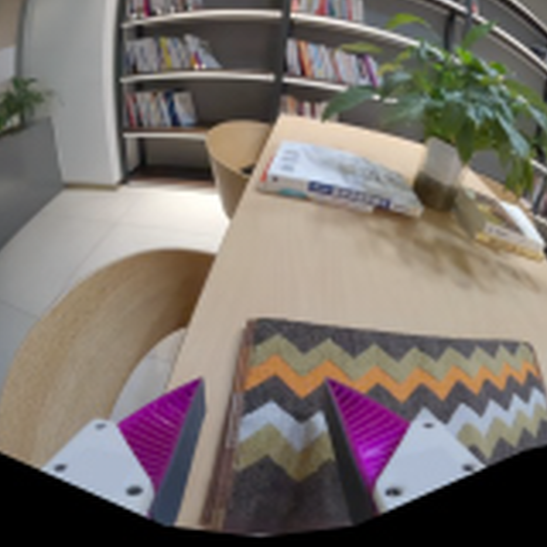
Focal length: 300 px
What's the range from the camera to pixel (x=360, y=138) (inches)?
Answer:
32.1 inches
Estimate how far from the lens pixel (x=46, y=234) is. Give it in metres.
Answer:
1.460 metres
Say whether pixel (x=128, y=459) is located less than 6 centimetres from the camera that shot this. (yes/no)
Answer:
no
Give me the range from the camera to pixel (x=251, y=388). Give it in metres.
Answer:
0.203 metres
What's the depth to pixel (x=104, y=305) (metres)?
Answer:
0.326 metres
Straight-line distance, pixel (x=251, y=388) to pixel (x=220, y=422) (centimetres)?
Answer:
3.6 centimetres
